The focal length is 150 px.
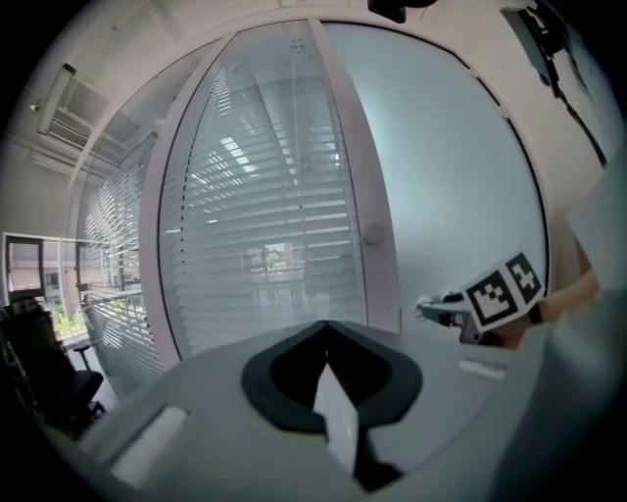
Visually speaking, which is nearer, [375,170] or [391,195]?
[375,170]

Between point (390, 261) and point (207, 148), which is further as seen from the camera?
point (207, 148)

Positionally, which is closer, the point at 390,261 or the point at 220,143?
the point at 390,261

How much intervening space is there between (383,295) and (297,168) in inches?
9.12

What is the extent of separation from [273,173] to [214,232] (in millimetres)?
141

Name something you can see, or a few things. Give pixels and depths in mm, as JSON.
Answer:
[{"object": "blinds", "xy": [264, 216], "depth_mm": 215}]

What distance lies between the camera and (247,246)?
215 mm

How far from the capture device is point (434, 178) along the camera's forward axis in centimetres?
22.3

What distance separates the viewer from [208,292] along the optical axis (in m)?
0.216

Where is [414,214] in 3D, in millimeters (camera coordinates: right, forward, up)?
(168, 224, 59)

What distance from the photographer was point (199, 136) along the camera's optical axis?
228mm

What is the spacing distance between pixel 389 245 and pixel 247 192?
232mm

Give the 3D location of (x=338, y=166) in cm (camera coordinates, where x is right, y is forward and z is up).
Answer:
(3.3, 21.0, 12.8)

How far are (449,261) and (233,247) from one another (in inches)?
14.78

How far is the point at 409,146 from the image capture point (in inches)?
8.97

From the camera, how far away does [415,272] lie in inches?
8.67

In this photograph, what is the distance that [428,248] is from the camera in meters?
0.220

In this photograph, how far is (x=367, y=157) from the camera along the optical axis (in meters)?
0.203
